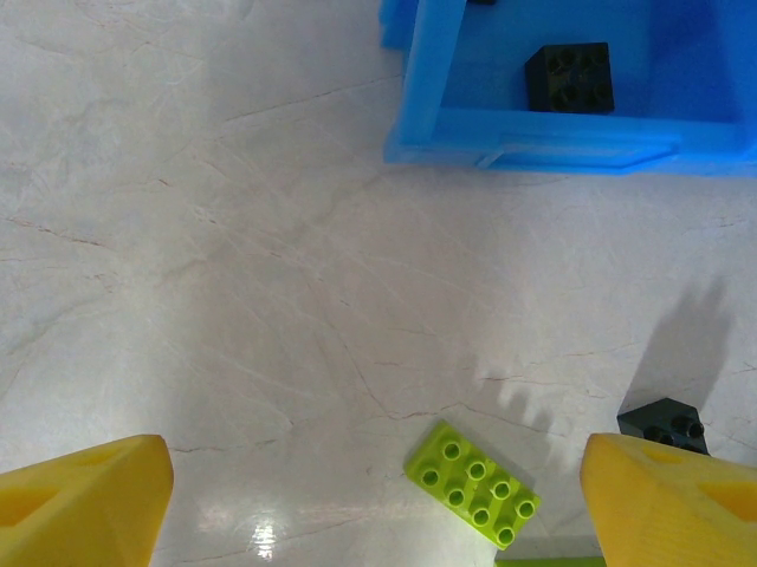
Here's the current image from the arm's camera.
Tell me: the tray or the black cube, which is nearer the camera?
The tray.
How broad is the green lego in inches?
1.2 inches.
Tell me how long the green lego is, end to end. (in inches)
2.6 inches.
